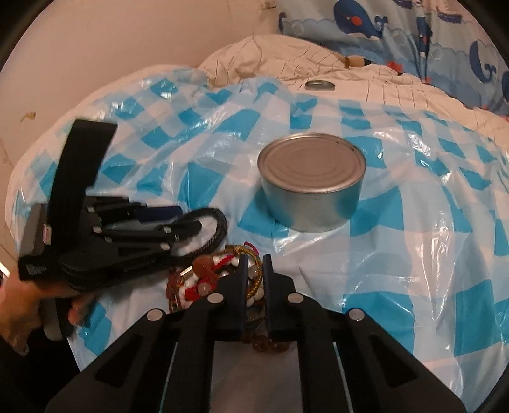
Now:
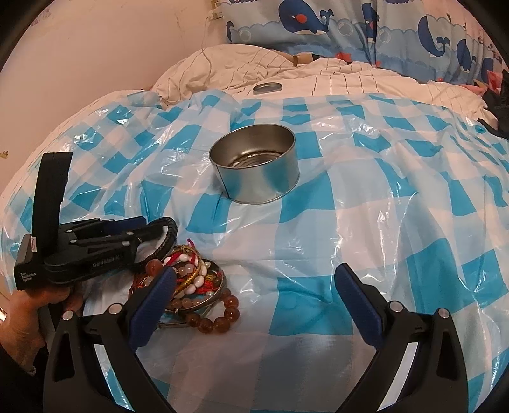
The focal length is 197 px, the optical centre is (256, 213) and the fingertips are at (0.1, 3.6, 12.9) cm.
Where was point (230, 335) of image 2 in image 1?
[289, 356]
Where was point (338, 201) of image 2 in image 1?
[406, 222]
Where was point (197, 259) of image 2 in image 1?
[258, 265]
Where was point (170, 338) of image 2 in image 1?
[218, 354]
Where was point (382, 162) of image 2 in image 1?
[445, 189]
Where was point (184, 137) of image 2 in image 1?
[239, 122]
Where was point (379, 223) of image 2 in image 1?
[439, 254]
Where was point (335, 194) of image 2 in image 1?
[405, 214]
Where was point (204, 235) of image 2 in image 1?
[261, 238]
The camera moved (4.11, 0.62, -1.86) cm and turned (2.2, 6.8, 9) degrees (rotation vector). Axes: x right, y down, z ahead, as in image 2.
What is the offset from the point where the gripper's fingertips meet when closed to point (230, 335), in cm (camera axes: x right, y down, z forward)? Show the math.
Same point in image 1: (289, 356)
Lens distortion: too large to triangulate
Depth by eye ~ 11.6 cm
Right of the camera ~ -1.8 cm
Down from the camera ~ 8.5 cm
Offset = (right, down, depth) - fingertips = (-1.8, 8.5, 11.6) - (0.1, 3.6, 12.9) = (-1.9, 4.9, -1.3) cm
Is that point where the fingertips would close? no
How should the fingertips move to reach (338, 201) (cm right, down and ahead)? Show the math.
Same point in image 1: (406, 222)
Lens distortion: too large to triangulate
Depth by eye ~ 16.5 cm
Right of the camera ~ 7.4 cm
Down from the camera ~ -1.1 cm
Offset = (right, down, depth) - fingertips = (7.4, -1.1, 16.5) - (0.1, 3.6, 12.9) = (7.3, -4.7, 3.6) cm
Is that point where the fingertips would close? no
